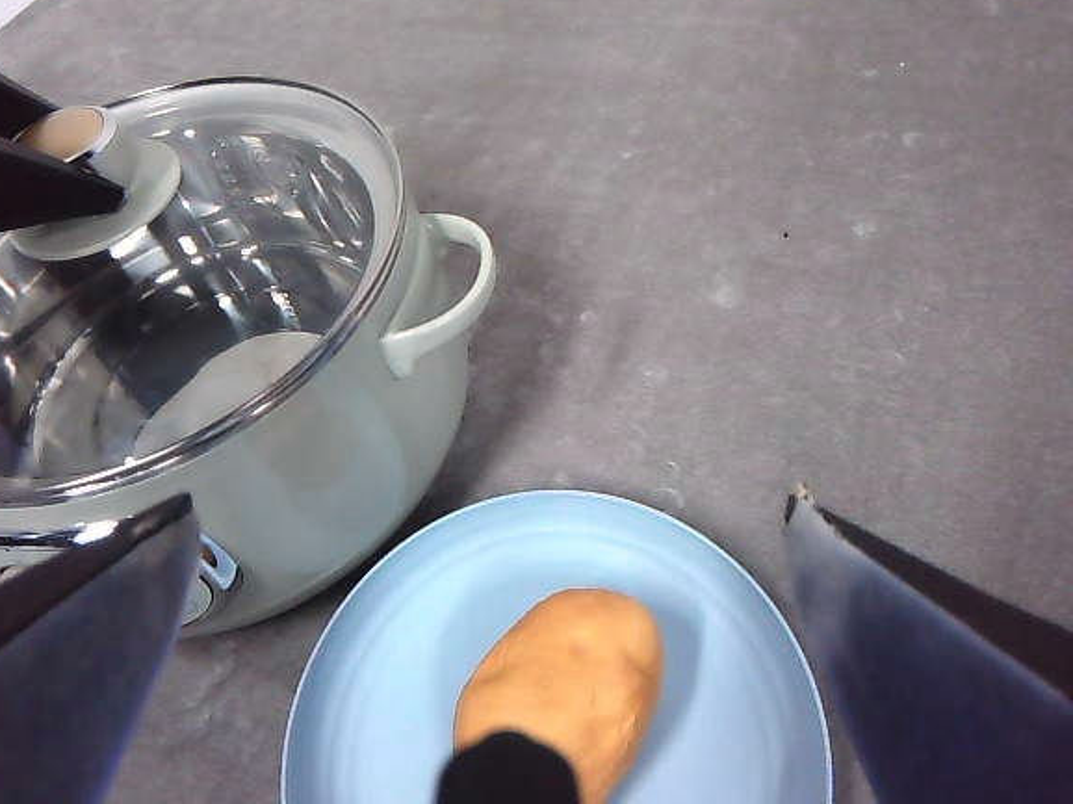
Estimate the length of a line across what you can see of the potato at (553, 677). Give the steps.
Physical span: about 6.0 cm
Opposite edges: (490, 650), (650, 719)
Span in pixels = sqrt((650 - 490)^2 + (719 - 650)^2) = 174 px
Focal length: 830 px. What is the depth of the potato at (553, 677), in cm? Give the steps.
Distance from the camera = focal length * physical span / span in pixels = 830 * 6.0 / 174 = 28.6 cm
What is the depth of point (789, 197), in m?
0.497
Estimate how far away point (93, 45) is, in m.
0.792
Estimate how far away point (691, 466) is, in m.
0.397
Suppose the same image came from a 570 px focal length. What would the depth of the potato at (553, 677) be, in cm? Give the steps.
Distance from the camera = focal length * physical span / span in pixels = 570 * 6.0 / 174 = 19.7 cm
